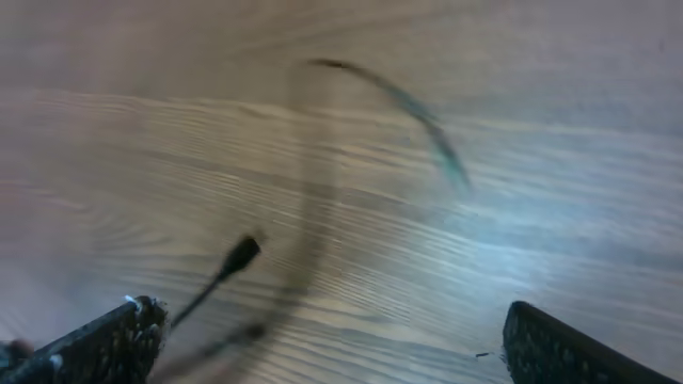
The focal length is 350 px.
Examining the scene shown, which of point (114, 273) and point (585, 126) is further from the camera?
point (114, 273)

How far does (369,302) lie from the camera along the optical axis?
26.7 cm

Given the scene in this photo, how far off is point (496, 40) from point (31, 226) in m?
0.676

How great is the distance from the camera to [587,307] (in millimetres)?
207

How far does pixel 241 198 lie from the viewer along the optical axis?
0.350m

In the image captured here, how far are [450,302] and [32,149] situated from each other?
715 millimetres

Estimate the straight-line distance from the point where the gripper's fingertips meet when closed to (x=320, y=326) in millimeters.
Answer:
201

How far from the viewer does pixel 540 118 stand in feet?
0.796

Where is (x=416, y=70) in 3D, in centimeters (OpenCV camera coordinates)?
(6.7, -10.2, 29.5)

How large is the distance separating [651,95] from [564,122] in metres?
0.049

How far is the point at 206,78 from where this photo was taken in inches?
16.59

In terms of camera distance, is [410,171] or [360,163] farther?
[360,163]

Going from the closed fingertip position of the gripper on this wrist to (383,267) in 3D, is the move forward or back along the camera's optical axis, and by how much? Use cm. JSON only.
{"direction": "forward", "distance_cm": 17.4}

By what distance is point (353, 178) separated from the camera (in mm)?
298

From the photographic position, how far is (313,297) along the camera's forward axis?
0.290 metres

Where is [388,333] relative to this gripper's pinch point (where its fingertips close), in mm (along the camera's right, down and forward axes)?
(37, 71, 161)

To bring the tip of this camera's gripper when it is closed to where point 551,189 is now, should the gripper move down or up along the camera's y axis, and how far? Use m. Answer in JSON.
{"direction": "up", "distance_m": 0.036}

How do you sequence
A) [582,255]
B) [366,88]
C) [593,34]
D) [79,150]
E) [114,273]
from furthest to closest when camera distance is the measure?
[79,150]
[114,273]
[366,88]
[593,34]
[582,255]

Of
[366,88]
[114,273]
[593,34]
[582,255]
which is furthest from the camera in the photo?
[114,273]

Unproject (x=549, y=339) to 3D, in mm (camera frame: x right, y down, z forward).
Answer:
(47, 33, 77)

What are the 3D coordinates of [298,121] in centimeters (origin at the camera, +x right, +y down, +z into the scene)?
(-4.0, -6.8, 34.1)

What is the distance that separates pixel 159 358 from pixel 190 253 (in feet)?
0.360

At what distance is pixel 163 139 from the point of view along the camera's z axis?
1.413 ft

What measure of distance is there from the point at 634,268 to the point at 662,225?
2.9 cm

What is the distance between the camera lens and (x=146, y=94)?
1.548 feet

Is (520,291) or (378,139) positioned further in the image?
(378,139)

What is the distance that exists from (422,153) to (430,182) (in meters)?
0.026
